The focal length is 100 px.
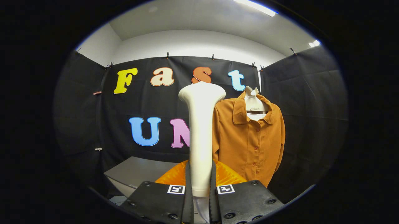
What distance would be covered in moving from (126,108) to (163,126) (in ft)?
1.428

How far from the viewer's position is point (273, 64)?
83.0 centimetres

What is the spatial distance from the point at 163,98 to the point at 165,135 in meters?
0.384

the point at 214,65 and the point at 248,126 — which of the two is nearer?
the point at 248,126

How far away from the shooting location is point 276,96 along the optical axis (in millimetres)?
861

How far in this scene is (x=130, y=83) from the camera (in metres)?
0.799

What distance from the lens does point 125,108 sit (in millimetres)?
785

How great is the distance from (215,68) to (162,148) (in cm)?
107.5

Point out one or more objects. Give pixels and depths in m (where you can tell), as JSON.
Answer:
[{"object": "dark booth wall", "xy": [311, 108]}, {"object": "grey tabletop", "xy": [137, 171], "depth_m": 0.368}, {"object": "pale hanger form", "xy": [254, 104]}, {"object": "shirt", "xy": [249, 136], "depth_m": 0.406}]

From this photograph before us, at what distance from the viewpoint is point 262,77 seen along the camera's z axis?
1.100 m

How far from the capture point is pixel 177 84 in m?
0.905

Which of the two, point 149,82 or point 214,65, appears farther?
point 214,65

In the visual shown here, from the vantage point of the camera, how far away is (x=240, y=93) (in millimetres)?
1039

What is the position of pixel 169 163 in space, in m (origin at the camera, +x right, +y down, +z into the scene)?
(-0.193, 0.327, 0.535)

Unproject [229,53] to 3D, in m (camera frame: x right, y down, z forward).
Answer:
(0.362, -0.954, 1.064)

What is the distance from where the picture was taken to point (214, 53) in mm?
1019

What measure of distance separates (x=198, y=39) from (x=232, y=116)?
1353 millimetres

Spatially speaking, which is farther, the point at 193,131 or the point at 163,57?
the point at 163,57
